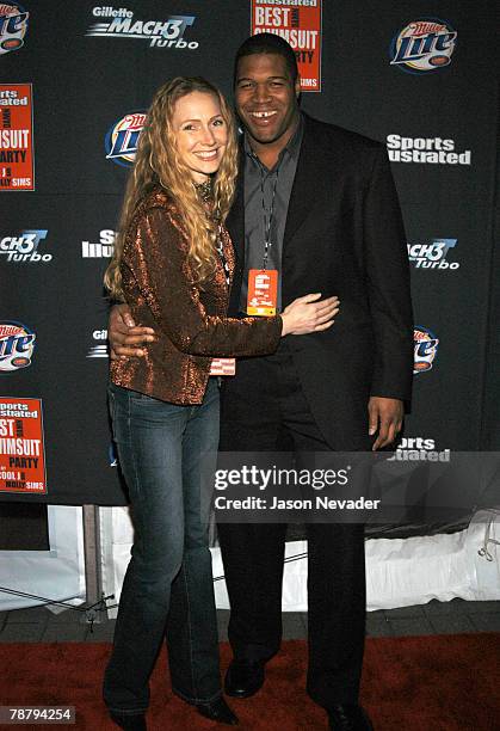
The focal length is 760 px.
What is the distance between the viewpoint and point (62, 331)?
9.84 feet

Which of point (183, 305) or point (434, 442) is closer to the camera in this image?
point (183, 305)

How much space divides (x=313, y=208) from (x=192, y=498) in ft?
3.10

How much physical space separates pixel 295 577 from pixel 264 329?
1567 mm

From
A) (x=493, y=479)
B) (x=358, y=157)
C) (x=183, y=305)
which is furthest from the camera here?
(x=493, y=479)

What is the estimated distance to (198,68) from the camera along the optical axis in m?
2.86

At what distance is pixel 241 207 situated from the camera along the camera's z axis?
2.36 m

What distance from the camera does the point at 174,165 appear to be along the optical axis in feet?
6.51

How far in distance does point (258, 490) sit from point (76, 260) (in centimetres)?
112

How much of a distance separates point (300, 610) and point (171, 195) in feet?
6.64

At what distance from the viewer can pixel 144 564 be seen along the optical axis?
7.20 ft

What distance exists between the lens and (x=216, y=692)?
2451mm

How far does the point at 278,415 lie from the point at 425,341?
95 cm

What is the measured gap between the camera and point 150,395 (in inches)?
80.9

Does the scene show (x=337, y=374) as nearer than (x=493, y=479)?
Yes

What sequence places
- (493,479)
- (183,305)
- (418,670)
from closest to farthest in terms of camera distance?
(183,305)
(418,670)
(493,479)

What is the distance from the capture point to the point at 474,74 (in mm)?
2908

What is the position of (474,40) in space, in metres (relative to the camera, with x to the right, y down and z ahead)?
(0.85, -1.24, 2.89)

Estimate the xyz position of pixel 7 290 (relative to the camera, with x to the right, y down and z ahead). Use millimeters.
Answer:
(-945, -291, 2967)

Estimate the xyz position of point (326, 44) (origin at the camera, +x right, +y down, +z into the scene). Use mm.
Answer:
(288, -1207, 2865)

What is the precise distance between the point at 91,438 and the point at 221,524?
75 cm

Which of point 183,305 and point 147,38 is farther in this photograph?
point 147,38

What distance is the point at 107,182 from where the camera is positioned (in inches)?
115
